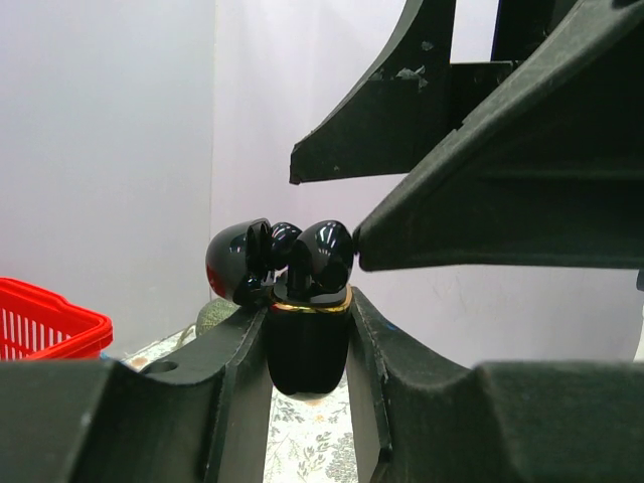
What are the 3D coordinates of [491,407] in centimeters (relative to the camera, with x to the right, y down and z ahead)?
(1.5, 1.4, 3.3)

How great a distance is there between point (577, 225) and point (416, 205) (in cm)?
4.1

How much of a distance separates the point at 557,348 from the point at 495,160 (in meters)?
0.688

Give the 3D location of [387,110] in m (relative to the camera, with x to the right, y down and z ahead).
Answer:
(0.034, -0.062, 0.179)

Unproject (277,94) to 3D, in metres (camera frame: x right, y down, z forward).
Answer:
(-0.075, -0.306, 0.798)

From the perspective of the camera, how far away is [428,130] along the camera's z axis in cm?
18.8

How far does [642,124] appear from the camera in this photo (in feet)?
0.292

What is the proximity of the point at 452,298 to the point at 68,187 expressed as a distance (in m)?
0.697

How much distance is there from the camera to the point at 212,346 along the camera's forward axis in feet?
0.284

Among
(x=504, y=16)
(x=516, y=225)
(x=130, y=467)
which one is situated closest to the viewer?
(x=130, y=467)

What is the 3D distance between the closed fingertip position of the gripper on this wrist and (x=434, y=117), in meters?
0.105

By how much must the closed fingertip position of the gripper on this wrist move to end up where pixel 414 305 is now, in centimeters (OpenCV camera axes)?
(19.2, 9.7, 60.4)

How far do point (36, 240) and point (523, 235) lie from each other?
73.6 centimetres

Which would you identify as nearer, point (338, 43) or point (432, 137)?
point (432, 137)

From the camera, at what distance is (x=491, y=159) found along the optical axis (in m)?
0.094

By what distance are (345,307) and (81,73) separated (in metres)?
0.725

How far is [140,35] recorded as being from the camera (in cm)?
71.0

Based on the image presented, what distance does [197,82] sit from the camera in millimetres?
836

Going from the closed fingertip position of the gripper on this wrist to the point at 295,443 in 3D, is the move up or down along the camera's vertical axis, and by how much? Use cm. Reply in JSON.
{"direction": "down", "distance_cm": 28.6}

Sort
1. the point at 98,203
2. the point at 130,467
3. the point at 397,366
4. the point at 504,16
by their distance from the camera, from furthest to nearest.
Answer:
1. the point at 98,203
2. the point at 504,16
3. the point at 397,366
4. the point at 130,467

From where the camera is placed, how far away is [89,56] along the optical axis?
2.113ft

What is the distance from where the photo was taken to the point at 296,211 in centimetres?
83.6

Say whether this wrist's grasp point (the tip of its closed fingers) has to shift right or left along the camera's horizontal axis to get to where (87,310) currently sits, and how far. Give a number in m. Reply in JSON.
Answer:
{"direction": "left", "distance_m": 0.261}

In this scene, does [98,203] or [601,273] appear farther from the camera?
[98,203]

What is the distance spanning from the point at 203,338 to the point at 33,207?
68.4 centimetres

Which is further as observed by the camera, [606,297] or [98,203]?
[98,203]

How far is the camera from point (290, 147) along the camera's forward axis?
0.809m
